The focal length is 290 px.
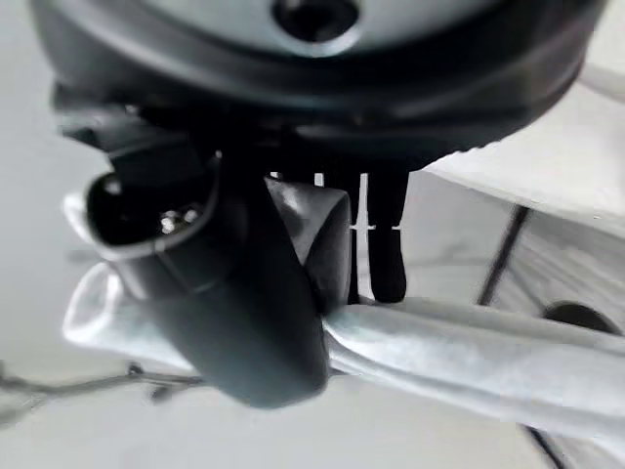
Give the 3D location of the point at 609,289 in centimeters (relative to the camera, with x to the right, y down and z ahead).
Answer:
(64.9, 9.7, 63.5)

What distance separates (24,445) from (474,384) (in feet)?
3.581

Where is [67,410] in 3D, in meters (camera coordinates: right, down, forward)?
(-0.668, 0.455, 0.801)

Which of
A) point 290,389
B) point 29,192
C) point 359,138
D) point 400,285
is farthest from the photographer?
point 29,192

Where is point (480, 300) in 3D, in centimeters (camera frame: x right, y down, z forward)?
(55.2, 18.1, 96.1)

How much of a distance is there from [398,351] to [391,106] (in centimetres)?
8.4

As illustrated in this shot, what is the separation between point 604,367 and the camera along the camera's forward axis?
106 millimetres

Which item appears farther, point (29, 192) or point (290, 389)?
point (29, 192)

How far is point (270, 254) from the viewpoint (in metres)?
0.071

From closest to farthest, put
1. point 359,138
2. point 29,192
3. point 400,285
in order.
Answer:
1. point 359,138
2. point 400,285
3. point 29,192

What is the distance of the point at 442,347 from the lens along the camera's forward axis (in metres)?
0.106

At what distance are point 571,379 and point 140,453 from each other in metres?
0.927

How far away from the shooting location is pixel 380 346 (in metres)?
0.107

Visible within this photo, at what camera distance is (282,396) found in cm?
9.1

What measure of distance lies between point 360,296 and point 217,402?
2.915 ft

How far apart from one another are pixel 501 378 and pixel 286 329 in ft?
0.275

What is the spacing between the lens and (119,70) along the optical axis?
0.154 feet

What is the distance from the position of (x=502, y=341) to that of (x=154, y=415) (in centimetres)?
95.7

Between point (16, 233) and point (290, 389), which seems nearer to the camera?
point (290, 389)

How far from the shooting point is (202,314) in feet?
0.216

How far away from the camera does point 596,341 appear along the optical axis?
0.365 feet

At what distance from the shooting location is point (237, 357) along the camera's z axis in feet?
0.250
